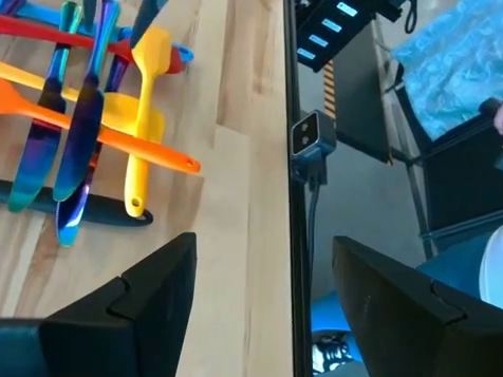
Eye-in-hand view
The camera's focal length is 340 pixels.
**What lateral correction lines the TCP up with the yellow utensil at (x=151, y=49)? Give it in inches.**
3.5 inches left

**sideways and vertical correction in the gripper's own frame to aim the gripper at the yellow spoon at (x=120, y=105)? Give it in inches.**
4.2 inches left; 1.0 inches up

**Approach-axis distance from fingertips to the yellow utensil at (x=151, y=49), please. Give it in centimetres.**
~26.2 centimetres

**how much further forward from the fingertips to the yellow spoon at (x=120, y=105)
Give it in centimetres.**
~21.2 centimetres

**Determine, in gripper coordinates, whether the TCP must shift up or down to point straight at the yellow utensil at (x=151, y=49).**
up

